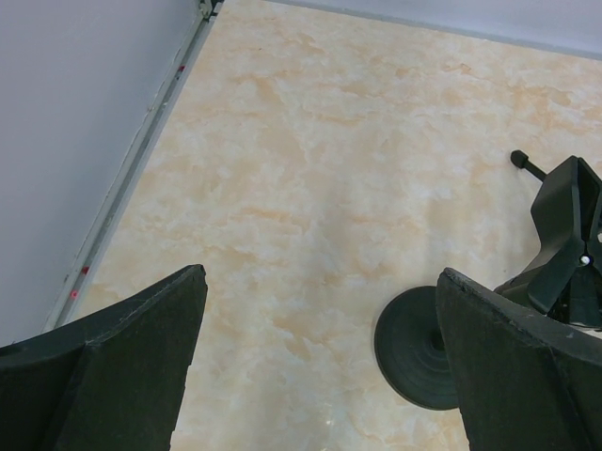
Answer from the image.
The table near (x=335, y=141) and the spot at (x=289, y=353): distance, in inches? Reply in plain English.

The straight-line distance between the table near (x=335, y=141) and the spot at (x=289, y=353) is 9.5 inches.

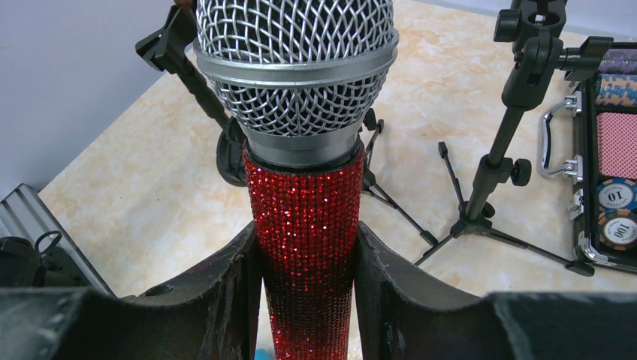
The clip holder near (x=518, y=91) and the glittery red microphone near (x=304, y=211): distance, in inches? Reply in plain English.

The straight-line distance between the clip holder near (x=518, y=91) and the glittery red microphone near (x=304, y=211) is 6.1 inches.

